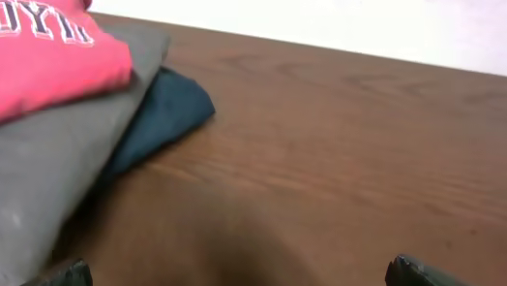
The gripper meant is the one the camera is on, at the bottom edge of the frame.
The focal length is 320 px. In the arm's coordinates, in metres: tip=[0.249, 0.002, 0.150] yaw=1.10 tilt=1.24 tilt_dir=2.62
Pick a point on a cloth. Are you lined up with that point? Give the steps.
Cloth: at (23, 55)
Spot straight below the gripper: below the picture
Offset right in the picture ≈ -0.142 m
Offset up in the picture ≈ 0.152 m
Picture right, in the arm's axes = (cos(yaw), sin(yaw)) = (cos(1.10), sin(1.10)) = (0.454, 0.891)
Picture up, in the arm's axes = (-sin(yaw), cos(yaw)) = (-0.891, 0.454)
Move = offset right × picture right + offset up × picture up = -0.142 × (0.454, 0.891) + 0.152 × (-0.891, 0.454) = (-0.200, -0.058) m
New position = tip + move = (0.249, 0.002) + (-0.200, -0.058) = (0.049, -0.056) m
Distance to move = √((-0.200)² + (-0.058)²) = 0.208 m
Lined up (within 0.02 m)? 0.208 ≥ 0.02, so no
